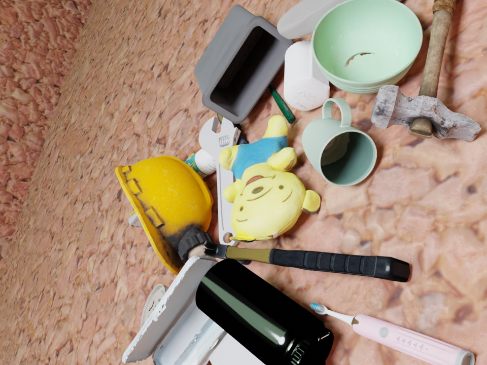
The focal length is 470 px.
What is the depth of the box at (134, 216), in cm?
107.8
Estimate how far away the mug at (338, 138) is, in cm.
66.2
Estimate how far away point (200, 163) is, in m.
0.951
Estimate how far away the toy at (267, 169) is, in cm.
75.4
